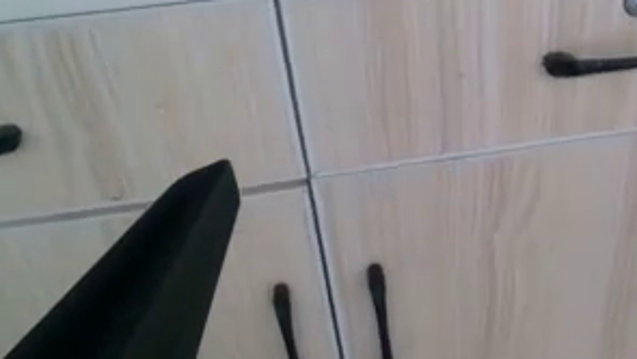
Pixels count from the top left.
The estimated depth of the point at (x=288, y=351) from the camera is 60.8 cm.
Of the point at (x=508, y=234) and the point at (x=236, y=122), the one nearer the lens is the point at (x=236, y=122).
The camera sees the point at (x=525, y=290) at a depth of 62.1 cm.
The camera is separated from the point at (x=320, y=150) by 51.1 cm.
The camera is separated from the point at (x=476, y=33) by 46.6 cm.
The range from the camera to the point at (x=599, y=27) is 46.8 cm.
